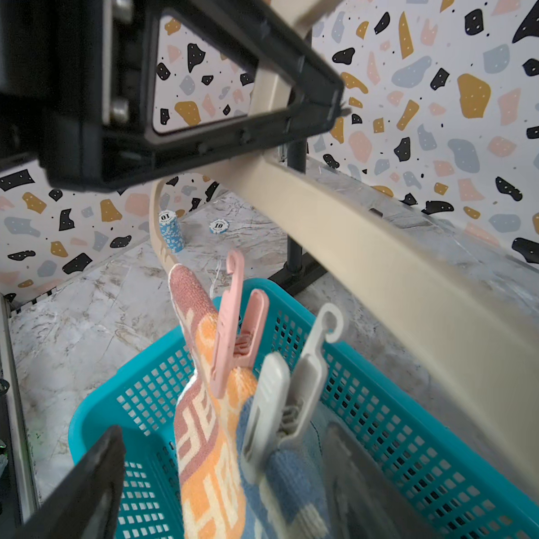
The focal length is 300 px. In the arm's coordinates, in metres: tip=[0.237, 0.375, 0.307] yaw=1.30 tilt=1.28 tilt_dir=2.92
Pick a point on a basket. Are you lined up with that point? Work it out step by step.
Basket: pixel (471, 504)
Where the gripper would land if it went straight down: below the picture
Gap right in the picture ≈ 0.164 m
Gap up in the picture ≈ 0.021 m
Picture right, in the arm's axes = (cos(yaw), sin(yaw)) = (cos(1.30), sin(1.30)) = (0.267, 0.964)
Picture up, in the arm's axes = (-sin(yaw), cos(yaw)) = (-0.964, 0.267)
Move = gap right × picture right + gap up × picture up = 0.164 × (0.267, 0.964) + 0.021 × (-0.964, 0.267) = (0.024, 0.164) m
Target = tip + move = (0.237, 0.375) + (0.024, 0.164) = (0.261, 0.539) m
Length of the move = √(0.024² + 0.164²) = 0.166 m
Lined up (within 0.02 m)? 0.166 ≥ 0.02, so no
